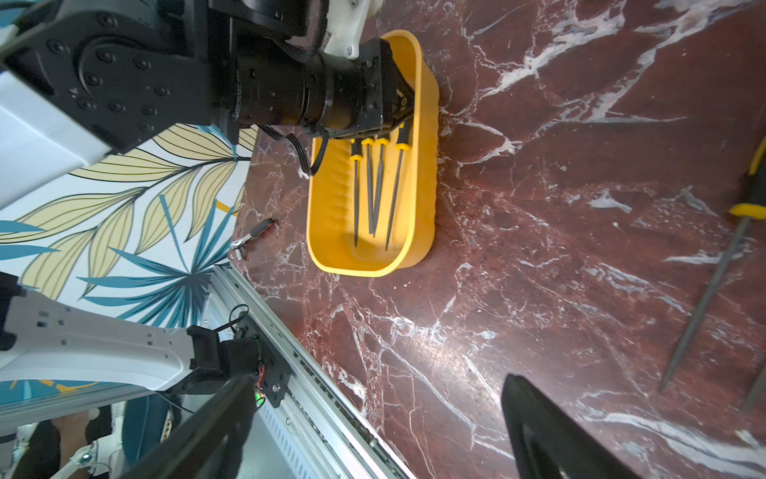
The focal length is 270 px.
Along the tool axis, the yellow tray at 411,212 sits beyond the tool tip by 169 mm.
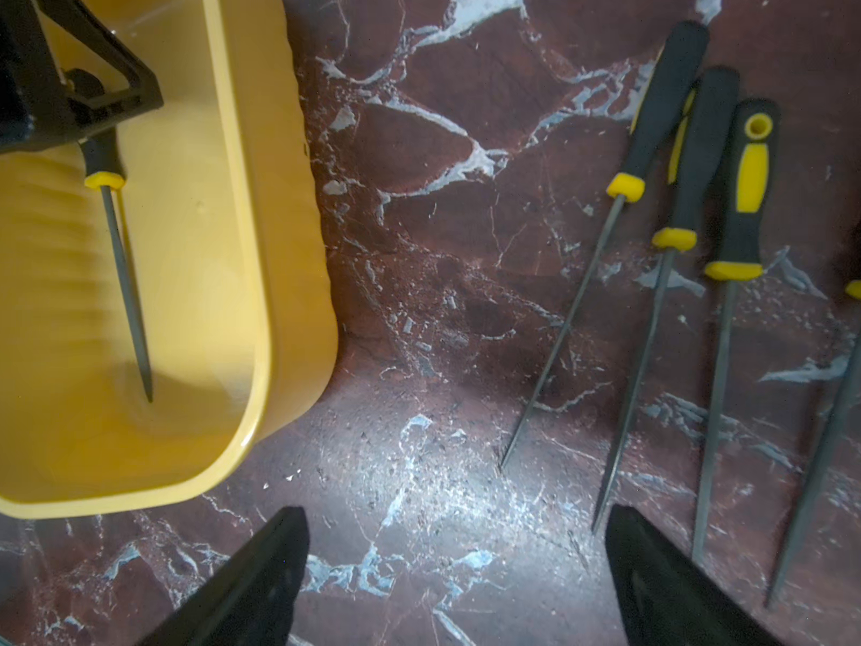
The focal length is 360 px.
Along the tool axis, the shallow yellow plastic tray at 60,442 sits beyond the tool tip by 66 mm.
